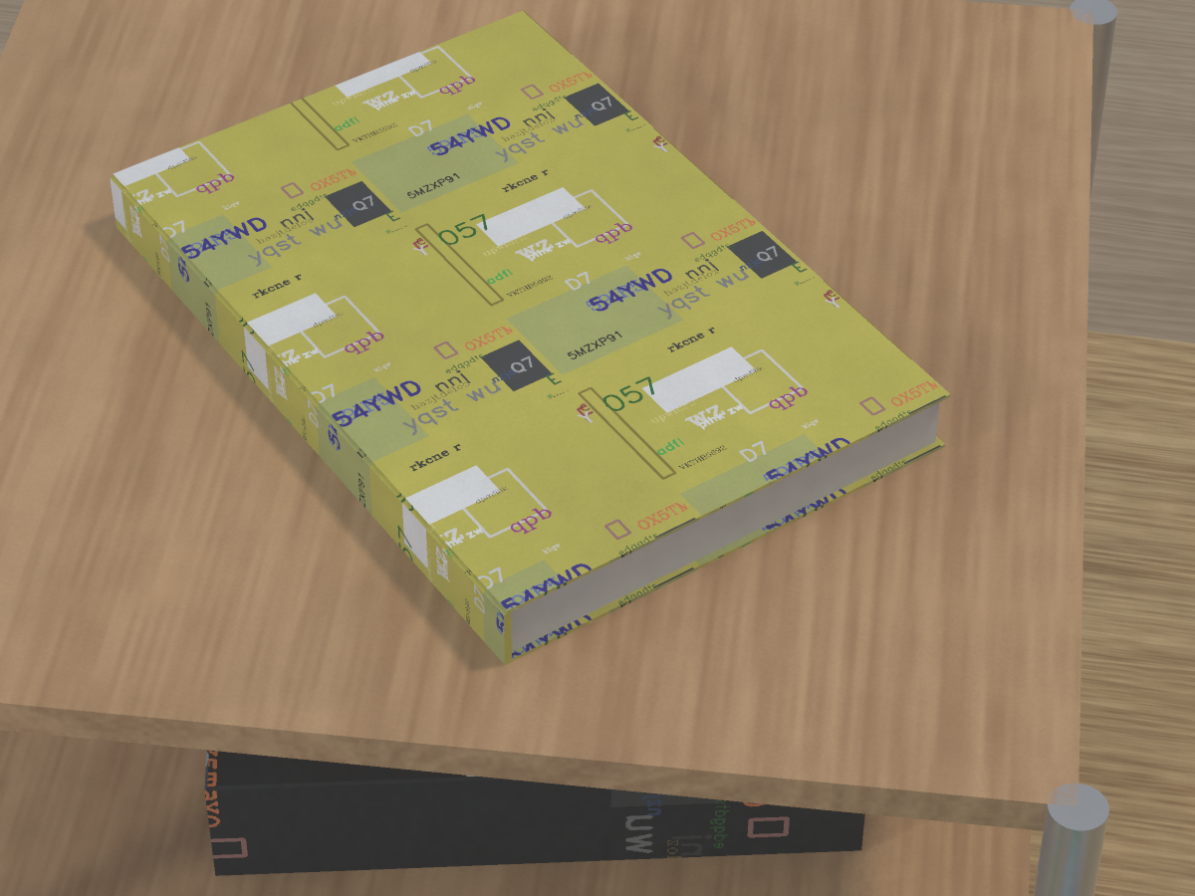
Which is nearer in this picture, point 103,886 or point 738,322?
point 738,322

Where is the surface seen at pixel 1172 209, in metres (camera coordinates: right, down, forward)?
(0.420, -0.174, 2.331)

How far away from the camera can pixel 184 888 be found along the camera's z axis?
0.887 meters

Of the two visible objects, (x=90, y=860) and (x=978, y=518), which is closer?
(x=978, y=518)

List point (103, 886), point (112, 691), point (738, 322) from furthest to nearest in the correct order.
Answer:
point (103, 886) → point (738, 322) → point (112, 691)

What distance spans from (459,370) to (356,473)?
0.039 metres

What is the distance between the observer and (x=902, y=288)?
0.858 meters

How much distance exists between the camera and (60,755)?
922mm

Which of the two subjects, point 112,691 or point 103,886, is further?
point 103,886

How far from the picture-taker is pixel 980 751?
0.741 metres

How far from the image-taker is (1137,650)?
45.44 inches

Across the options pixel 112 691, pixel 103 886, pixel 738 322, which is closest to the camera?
pixel 112 691

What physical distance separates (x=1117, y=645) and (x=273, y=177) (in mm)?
428

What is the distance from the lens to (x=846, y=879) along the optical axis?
2.920 ft

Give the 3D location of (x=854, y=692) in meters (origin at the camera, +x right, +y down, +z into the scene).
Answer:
(0.061, 0.058, 0.754)

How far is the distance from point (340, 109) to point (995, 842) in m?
0.275

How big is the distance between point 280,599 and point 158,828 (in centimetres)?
15.3

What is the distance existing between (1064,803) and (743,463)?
0.387ft

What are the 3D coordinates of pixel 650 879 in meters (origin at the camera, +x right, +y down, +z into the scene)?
(0.015, 0.120, 0.890)

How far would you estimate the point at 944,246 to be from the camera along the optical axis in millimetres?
871

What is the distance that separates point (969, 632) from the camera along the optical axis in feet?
2.519

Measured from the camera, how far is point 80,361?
83.6cm

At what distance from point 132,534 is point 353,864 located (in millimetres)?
144
